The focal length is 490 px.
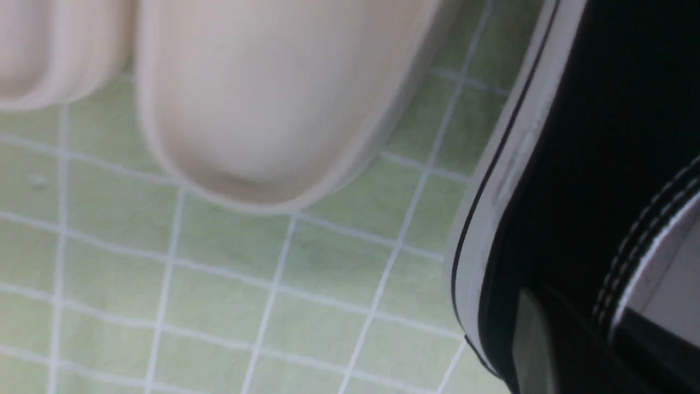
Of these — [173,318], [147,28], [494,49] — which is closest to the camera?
[147,28]

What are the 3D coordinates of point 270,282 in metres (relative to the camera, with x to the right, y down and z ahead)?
(-0.038, 0.039, 0.241)

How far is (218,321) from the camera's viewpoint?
25.0 centimetres

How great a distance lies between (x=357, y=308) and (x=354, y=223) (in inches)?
1.86

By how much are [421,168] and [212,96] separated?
9.2cm

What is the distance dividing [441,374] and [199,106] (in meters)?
0.180

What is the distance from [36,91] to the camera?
6.83 inches

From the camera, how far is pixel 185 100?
17.9 centimetres

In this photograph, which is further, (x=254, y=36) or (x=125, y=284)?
(x=125, y=284)

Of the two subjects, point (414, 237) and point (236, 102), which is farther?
point (414, 237)

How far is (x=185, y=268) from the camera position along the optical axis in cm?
23.8

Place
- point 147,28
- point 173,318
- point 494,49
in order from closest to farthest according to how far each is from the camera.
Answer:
point 147,28
point 494,49
point 173,318

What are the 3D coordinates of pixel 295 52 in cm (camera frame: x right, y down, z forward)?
(-1.9, -5.3, 17.8)

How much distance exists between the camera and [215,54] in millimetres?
174

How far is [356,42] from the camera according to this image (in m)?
0.175

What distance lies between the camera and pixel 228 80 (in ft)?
0.591

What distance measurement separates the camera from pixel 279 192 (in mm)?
194

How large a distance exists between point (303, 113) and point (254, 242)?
0.074 metres

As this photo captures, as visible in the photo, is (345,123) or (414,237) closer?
(345,123)

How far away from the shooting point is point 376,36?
0.170 metres

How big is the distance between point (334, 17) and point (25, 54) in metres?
0.110

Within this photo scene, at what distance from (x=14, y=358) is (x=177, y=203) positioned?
132mm

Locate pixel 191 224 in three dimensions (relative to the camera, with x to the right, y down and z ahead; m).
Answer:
(-0.072, 0.010, 0.228)
